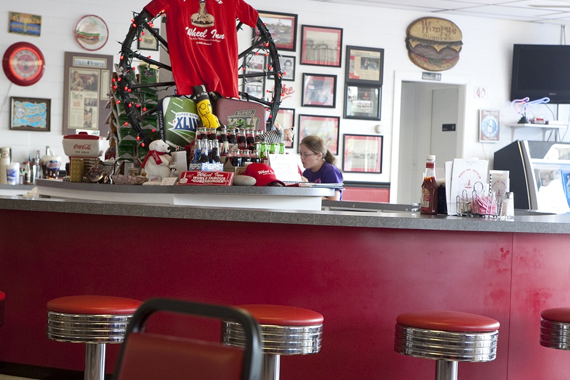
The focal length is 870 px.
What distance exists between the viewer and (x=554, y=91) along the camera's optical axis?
9.69 m

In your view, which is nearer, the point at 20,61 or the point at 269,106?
the point at 269,106

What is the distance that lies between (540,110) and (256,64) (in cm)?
343

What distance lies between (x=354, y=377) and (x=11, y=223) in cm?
173

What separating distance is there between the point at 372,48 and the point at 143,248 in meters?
6.03

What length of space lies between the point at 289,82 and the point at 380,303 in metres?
5.50

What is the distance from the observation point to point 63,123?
7998mm

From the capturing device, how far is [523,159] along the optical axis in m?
9.08

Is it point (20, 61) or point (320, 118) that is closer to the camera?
point (20, 61)

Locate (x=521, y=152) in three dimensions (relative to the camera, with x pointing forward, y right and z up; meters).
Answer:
(9.11, 2.46, 0.39)

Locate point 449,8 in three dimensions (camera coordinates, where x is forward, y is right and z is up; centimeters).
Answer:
(928, 175, 193)

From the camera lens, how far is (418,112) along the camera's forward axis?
10.9 m

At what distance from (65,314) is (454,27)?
749cm

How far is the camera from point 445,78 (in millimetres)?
9625

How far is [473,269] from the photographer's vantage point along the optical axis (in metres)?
3.83

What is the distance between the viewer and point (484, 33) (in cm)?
982

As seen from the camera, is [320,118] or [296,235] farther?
[320,118]

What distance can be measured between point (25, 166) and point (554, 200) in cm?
531

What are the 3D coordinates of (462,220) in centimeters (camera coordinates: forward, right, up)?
(363, 74, -13)

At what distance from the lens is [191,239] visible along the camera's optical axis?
3.71m

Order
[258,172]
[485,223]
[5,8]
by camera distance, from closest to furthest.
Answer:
1. [485,223]
2. [258,172]
3. [5,8]

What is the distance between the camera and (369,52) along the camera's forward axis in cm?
929

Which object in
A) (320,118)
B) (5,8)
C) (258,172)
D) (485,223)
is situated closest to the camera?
(485,223)
